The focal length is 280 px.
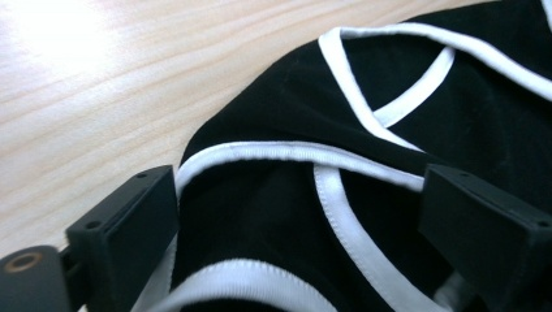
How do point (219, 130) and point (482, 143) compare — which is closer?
point (219, 130)

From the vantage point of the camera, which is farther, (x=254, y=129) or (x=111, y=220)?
(x=254, y=129)

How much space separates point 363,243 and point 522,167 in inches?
4.32

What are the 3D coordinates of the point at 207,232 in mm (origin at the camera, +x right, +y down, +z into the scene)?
(-24, 27, 99)

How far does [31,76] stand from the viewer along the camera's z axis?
0.127 metres

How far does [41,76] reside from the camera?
128 mm

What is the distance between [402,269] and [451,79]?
0.127m

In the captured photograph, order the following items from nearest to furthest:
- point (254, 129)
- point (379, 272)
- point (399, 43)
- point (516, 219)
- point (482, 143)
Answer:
point (516, 219), point (379, 272), point (254, 129), point (482, 143), point (399, 43)

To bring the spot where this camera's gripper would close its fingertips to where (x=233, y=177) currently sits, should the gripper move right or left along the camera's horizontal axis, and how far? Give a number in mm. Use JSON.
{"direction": "left", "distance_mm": 26}

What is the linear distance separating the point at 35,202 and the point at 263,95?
0.325 feet

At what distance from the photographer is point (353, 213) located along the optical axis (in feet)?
0.357

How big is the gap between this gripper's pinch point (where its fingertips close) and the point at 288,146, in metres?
0.013

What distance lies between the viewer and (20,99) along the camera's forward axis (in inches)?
4.78

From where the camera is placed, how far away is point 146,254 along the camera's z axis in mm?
74

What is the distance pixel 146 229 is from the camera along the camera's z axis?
0.073 metres

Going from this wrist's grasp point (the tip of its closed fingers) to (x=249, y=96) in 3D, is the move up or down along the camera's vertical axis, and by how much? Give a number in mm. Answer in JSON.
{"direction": "up", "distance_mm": 35}

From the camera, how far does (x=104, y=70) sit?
0.447ft

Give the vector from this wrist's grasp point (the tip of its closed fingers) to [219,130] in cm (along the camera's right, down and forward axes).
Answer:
(-3.2, -1.8, 0.1)

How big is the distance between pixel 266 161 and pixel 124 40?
10.2 cm

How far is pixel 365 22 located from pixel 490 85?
0.088 metres

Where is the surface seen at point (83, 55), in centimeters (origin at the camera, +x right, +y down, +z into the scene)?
(-9.5, -5.0, 13.8)

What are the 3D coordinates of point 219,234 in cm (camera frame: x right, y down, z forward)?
(-2.0, 2.7, 9.8)

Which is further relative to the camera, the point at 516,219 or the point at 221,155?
the point at 221,155

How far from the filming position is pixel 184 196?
10.2cm

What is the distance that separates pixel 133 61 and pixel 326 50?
0.337 ft

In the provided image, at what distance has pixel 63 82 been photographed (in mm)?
129

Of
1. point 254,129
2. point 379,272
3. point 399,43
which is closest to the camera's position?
point 379,272
